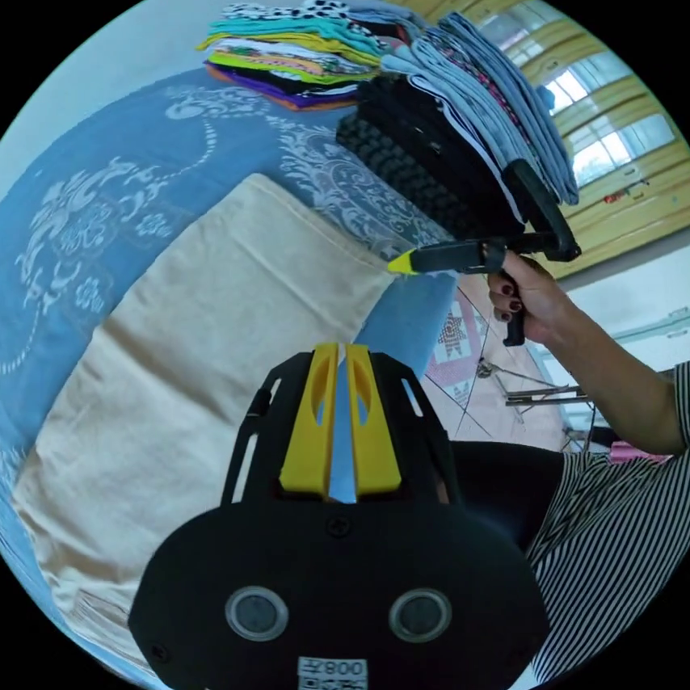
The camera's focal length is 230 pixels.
Operator: What's the camera depth reading for point <523, 352>?
A: 321.9 centimeters B: 219.3 centimeters
Robot: B: 219.3 centimeters
Operator: What's the camera depth reading for point <432, 190>?
A: 99.8 centimeters B: 210.3 centimeters C: 22.4 centimeters D: 47.3 centimeters
Robot: D: 47.3 centimeters
Operator: What's the camera depth reading for point <477, 378>?
A: 164.6 centimeters B: 79.4 centimeters C: 38.3 centimeters
Robot: A: 164.6 centimeters
Operator: What's the camera depth reading for point <243, 240>?
A: 7.0 centimeters B: 15.2 centimeters C: 33.1 centimeters
Robot: C: 33.1 centimeters
Operator: What's the camera depth reading for point <195, 214>?
A: 30.6 centimeters B: 13.1 centimeters C: 20.0 centimeters
Robot: A: 30.6 centimeters
Operator: What's the camera depth reading for point <139, 284>?
A: 17.7 centimeters B: 12.5 centimeters C: 25.1 centimeters
Robot: C: 25.1 centimeters
Operator: How long would a straight line from point <139, 284> to point <432, 190> be?
A: 44.4 centimeters B: 64.5 centimeters
Robot: B: 64.5 centimeters
